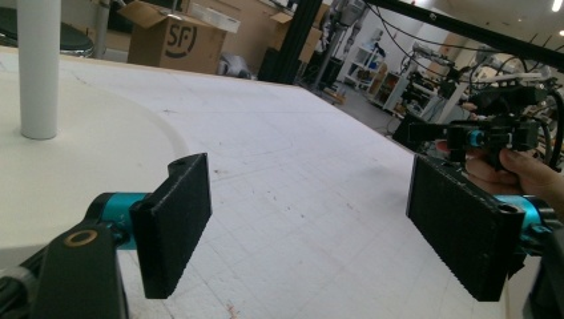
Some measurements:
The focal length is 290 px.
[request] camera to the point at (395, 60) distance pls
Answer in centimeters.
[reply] Close to 512.9 cm.
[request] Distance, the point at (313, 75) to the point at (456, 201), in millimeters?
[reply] Roughly 3875 mm.
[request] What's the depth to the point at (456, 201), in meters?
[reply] That's 0.079 m.
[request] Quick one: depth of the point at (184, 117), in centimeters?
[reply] Maybe 33.8 cm.
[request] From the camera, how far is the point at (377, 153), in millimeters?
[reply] Its depth is about 532 mm.
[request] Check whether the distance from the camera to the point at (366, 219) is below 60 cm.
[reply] Yes.
